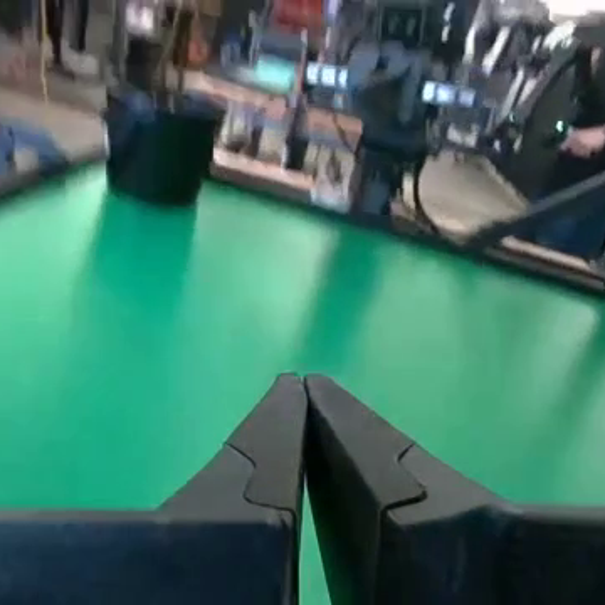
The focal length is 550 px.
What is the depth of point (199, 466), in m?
0.289
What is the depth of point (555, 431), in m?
0.402
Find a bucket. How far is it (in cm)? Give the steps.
Pixel: (162, 126)
Edge pixels: (109, 138), (211, 155)
Apparent span = sqrt((211 - 109)**2 + (155 - 138)**2) = 103 px
True span ~ 11.3 cm
Distance = focal length * true span / apparent span = 550 * 11.3 / 103 = 60.3 cm
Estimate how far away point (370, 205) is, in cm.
71.8
